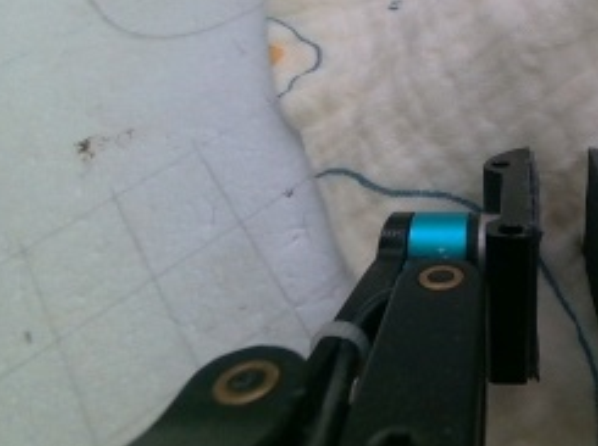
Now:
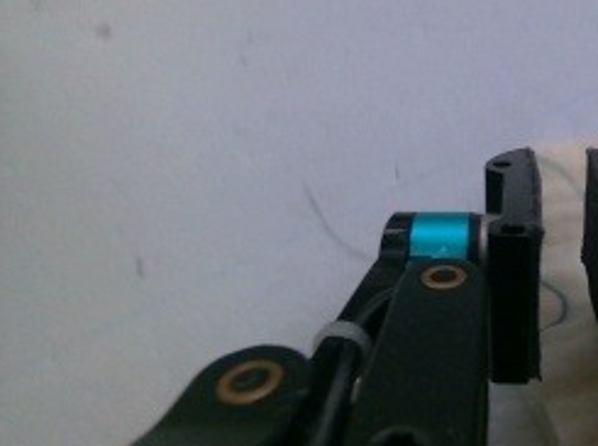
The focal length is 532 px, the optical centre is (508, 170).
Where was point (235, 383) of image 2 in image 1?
on the gripper
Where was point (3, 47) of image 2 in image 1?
out of view
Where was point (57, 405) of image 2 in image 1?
out of view
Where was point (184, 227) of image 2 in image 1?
out of view
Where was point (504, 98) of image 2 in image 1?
out of view
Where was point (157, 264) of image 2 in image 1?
out of view
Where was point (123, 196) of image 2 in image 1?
out of view
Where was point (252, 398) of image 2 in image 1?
on the gripper
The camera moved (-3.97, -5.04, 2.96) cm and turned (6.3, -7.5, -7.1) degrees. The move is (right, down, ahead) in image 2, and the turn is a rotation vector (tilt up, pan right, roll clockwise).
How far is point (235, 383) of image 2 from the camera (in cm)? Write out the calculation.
Same point in image 1: it moves with the camera, so can't triangulate
Depth ~ 5.7 cm
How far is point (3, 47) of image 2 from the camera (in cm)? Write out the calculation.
Same point in image 1: out of view, so can't triangulate
Depth ~ 17.9 cm
